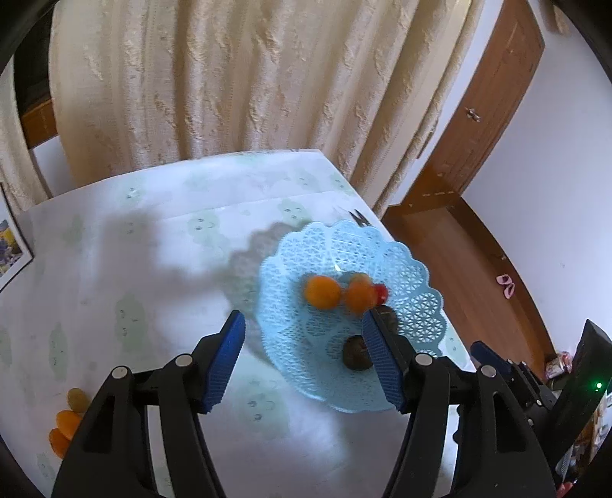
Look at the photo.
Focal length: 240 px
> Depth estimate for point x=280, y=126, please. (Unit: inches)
about 26.3 in
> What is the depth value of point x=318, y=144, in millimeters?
about 696 mm
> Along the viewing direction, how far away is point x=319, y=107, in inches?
about 23.5 in
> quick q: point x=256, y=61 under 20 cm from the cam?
nope
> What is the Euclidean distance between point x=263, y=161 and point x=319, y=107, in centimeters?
about 33.9 cm
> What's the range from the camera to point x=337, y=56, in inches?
about 18.0 in
